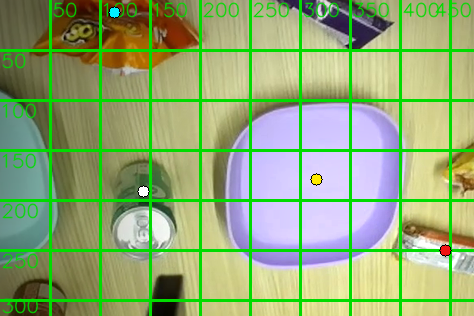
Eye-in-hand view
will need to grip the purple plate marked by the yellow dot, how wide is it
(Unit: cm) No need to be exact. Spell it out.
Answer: eighteen centimetres
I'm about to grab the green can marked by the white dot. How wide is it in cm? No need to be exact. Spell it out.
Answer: five centimetres
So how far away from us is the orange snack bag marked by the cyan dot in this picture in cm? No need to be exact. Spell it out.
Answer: forty-seven centimetres
